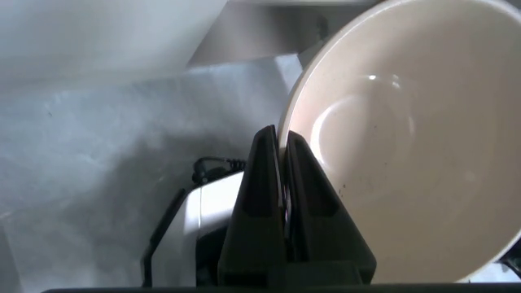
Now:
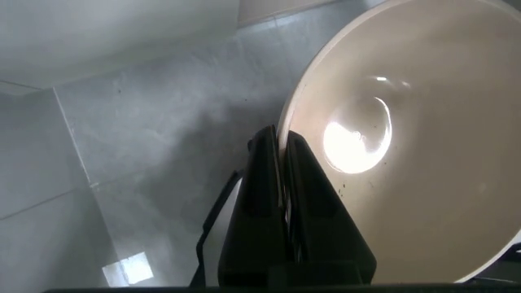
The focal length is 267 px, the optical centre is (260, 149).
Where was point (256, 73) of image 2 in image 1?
[191, 108]
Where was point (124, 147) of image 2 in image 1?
[51, 172]
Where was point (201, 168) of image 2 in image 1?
[136, 193]
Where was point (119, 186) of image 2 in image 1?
[38, 215]
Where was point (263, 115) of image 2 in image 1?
[197, 145]
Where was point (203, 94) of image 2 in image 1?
[141, 122]
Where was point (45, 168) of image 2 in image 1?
out of view
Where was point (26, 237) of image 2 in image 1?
out of view
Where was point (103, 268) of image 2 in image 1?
out of view
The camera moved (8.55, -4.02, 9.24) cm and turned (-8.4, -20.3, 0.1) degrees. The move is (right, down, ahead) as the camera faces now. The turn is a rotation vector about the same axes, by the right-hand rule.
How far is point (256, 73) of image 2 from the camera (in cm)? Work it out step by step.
Match in image 1: (191, 108)
Lens distortion: small
With the camera's turn undone = (191, 108) rotated by (8.4, 20.3, -0.1) degrees = (287, 68)
Parallax in x = 287 − 256 = 31 px
Pixels from centre = 287 − 260 = 27 px
Depth = (focal length × move right − pixels from centre × move ahead) ÷ parallax = (267 × 8.55 − 27 × 9.24) ÷ 31 = (2282.85 − 249.48) ÷ 31 = 2033.37 ÷ 31 = 65.6 cm
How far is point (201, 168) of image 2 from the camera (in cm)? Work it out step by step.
Match in image 1: (136, 193)
Lens distortion: small
With the camera's turn undone = (136, 193) rotated by (8.4, 20.3, -0.1) degrees = (239, 151)
Parallax in x = 239 − 201 = 38 px
Pixels from centre = 239 − 260 = -21 px
Depth = (focal length × move right − pixels from centre × move ahead) ÷ parallax = (267 × 8.55 − (-21) × 9.24) ÷ 38 = (2282.85 − (-194.04)) ÷ 38 = 2476.89 ÷ 38 = 65.2 cm
